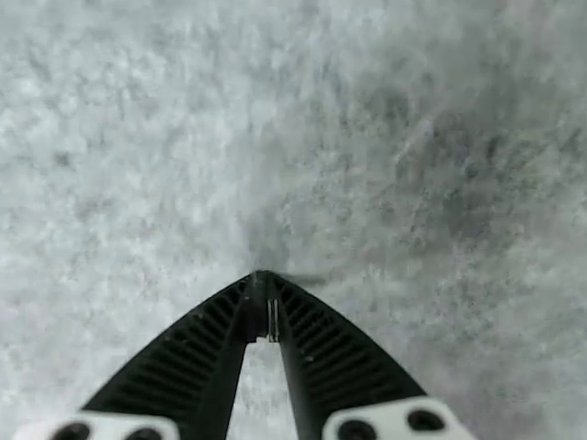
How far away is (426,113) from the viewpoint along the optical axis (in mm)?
104

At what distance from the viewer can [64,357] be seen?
14.3 centimetres

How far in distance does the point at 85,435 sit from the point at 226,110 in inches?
2.82

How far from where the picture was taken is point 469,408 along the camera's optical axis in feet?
0.534

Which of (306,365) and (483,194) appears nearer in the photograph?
(306,365)

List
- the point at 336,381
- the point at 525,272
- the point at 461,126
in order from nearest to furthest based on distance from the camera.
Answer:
the point at 336,381, the point at 461,126, the point at 525,272

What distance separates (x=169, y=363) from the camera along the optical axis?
92 millimetres

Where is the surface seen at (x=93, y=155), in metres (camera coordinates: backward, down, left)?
(-0.108, -0.016, 0.050)

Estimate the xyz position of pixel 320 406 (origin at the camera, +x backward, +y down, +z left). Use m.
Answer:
(-0.081, 0.035, -0.005)

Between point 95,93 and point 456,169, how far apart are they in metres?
0.090

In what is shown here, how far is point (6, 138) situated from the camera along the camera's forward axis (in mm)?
105

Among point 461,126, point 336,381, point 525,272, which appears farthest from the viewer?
point 525,272

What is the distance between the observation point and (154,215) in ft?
0.384

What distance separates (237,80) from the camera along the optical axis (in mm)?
99

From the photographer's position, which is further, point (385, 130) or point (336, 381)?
point (385, 130)

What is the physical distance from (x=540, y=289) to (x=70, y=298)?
141 millimetres

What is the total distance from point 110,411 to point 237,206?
0.188ft

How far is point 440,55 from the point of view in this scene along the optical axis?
0.098m

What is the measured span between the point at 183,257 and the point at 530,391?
131 mm

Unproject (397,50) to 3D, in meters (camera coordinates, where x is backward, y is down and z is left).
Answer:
(-0.097, -0.038, -0.023)

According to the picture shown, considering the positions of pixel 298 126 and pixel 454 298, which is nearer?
pixel 298 126

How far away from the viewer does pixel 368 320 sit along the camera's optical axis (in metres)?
0.140

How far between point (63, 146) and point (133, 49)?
0.031m
